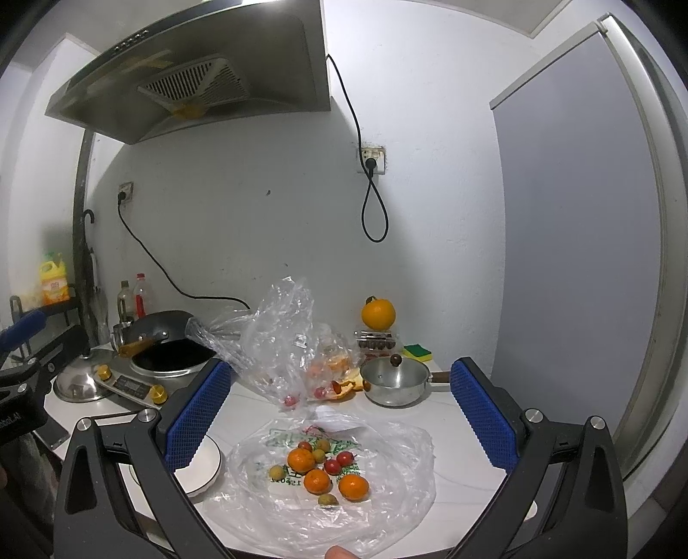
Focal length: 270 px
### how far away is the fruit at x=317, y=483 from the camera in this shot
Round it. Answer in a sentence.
The camera's distance to the fruit at x=317, y=483 comes out to 12 in.

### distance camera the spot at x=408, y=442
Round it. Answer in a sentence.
The camera is separated from the spot at x=408, y=442 by 15 in.

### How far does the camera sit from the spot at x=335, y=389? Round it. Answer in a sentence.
From where the picture was taken, the spot at x=335, y=389 is about 23 in away.

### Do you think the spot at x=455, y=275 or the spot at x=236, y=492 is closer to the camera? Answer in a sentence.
Depth-wise, of the spot at x=455, y=275 and the spot at x=236, y=492, the nearer is the spot at x=236, y=492.

